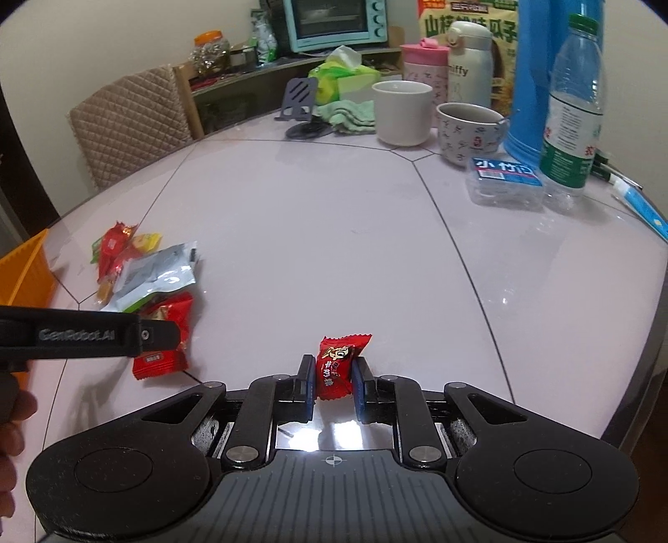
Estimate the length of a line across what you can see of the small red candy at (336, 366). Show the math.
Physical size ≈ 3.2 cm
Edge pixels: (324, 400), (347, 336)
Size in pixels = √((347 − 324)² + (400 − 336)²) = 68 px
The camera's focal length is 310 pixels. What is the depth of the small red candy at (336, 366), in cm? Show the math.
Depth = focal length × physical size ÷ size in pixels = 310 × 3.2 ÷ 68 = 14.6 cm
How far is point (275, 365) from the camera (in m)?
0.206
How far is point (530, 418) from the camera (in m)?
0.063
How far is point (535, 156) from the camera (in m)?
0.332
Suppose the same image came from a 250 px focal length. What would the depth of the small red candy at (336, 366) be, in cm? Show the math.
Depth = focal length × physical size ÷ size in pixels = 250 × 3.2 ÷ 68 = 11.8 cm
